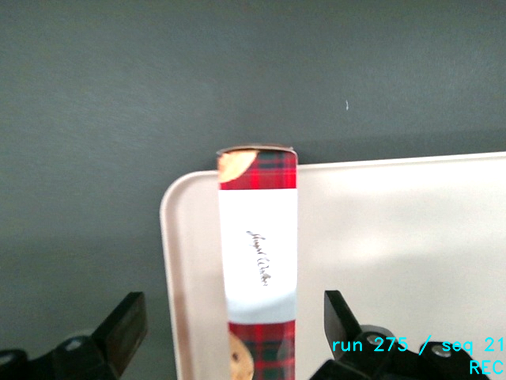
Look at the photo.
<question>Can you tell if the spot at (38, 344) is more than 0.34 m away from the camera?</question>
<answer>Nope.</answer>
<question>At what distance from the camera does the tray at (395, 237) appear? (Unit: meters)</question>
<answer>Close to 0.238 m.</answer>
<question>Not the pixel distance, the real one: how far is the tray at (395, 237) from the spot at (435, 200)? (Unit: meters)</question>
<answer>roughly 0.042 m</answer>
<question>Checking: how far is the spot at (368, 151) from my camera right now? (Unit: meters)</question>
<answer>Maybe 0.232 m.</answer>
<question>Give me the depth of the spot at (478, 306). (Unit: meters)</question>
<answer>Estimated at 0.246 m.</answer>
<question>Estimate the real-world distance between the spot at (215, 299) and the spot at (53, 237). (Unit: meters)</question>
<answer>Approximately 0.132 m.</answer>
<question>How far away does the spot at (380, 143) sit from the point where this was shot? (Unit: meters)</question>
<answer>It's 0.231 m away.</answer>
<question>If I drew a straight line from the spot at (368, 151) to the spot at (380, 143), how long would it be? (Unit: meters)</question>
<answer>~0.011 m</answer>
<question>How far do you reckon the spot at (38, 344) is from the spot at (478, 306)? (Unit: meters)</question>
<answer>Best guess: 0.352 m.</answer>
